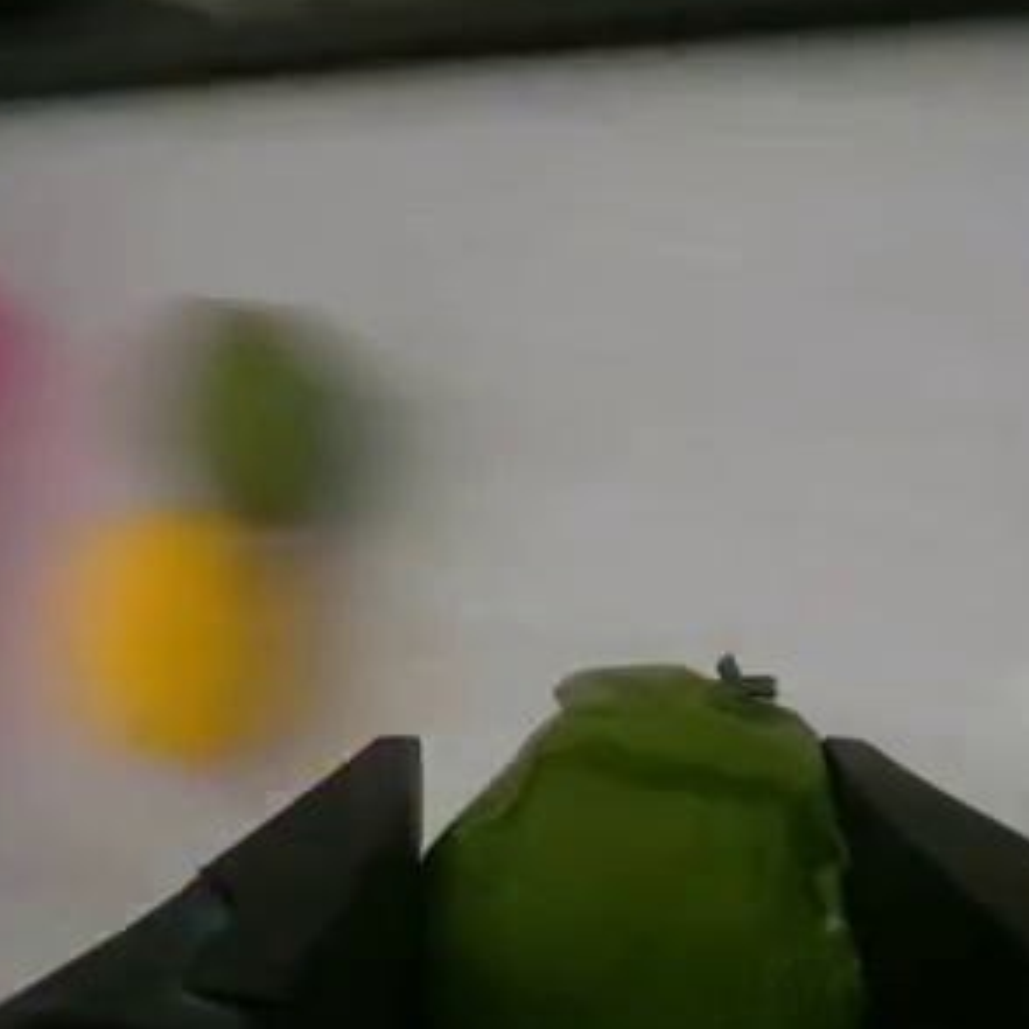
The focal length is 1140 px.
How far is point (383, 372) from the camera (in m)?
0.307
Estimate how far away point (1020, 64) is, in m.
0.242
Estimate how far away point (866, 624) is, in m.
0.219
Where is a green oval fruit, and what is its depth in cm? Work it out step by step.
Pixel: (638, 999)
Edges: (425, 936), (848, 936)
Apparent span = 848 - 425 = 423 px
True span: about 3.3 cm
Depth = focal length * true span / apparent span = 1140 * 3.3 / 423 = 8.9 cm
